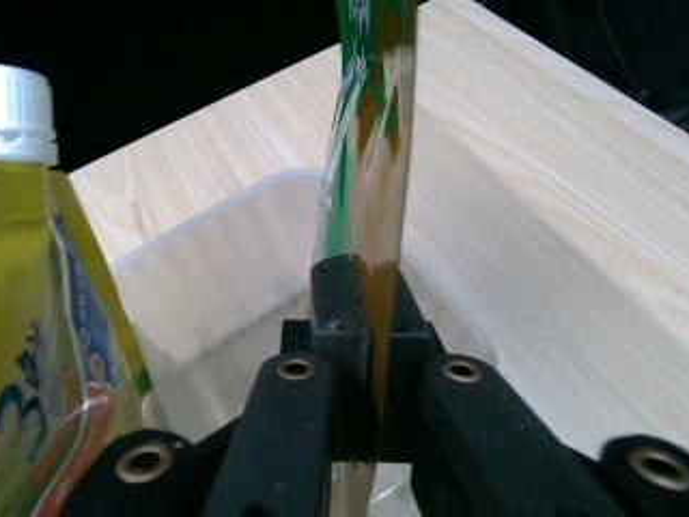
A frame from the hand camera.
> what depth is the spot at column 433, row 134 at
[a] 75 millimetres [b] 163 millimetres [c] 351 millimetres [d] 35 millimetres
[c] 351 millimetres
> Okay, the spot at column 240, row 257 versus the spot at column 20, row 257: which one's closer to the camera?
[a] the spot at column 240, row 257 [b] the spot at column 20, row 257
[b] the spot at column 20, row 257
> The spot at column 528, row 227 or the spot at column 263, row 401, which one's closer?
[a] the spot at column 528, row 227 [b] the spot at column 263, row 401
[b] the spot at column 263, row 401
> Which of the spot at column 515, row 110 and the spot at column 222, row 337 is at the front, depth-wise?
[a] the spot at column 222, row 337 [b] the spot at column 515, row 110
[a] the spot at column 222, row 337
